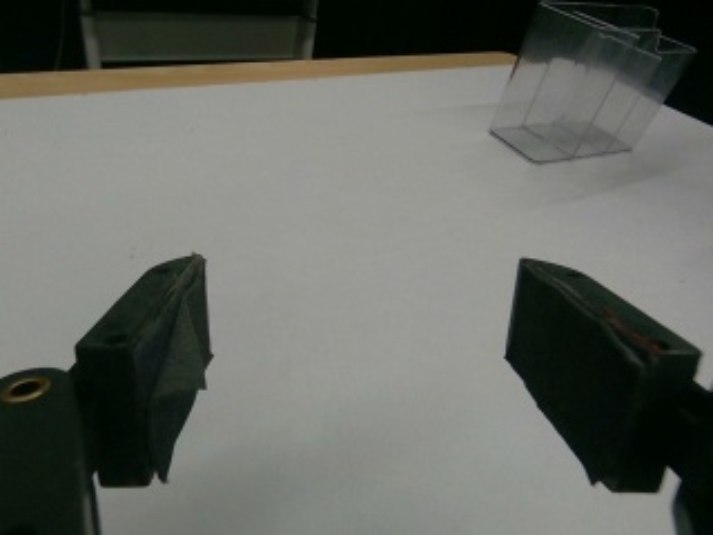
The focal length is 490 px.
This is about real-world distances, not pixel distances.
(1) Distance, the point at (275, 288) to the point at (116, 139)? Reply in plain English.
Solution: The distance separating the point at (275, 288) and the point at (116, 139) is roughly 6.6 inches.
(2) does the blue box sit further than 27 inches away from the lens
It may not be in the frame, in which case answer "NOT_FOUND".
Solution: NOT_FOUND
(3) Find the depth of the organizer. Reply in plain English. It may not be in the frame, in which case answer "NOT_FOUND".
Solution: The camera depth at the organizer is 14.2 inches.
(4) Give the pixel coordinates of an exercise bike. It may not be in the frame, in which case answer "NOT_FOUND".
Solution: NOT_FOUND
